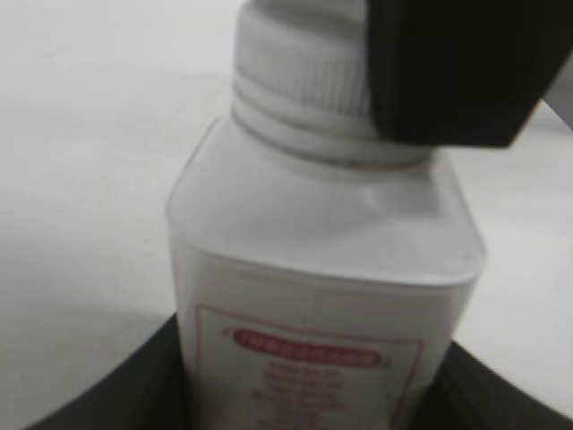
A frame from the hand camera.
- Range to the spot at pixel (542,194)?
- Its depth is about 28.0 centimetres.
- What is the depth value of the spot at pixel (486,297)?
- It's roughly 20.1 centimetres from the lens.
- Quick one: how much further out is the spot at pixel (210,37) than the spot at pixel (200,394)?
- Estimated 37.9 centimetres.
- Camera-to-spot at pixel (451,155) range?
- It's 30.9 centimetres away.
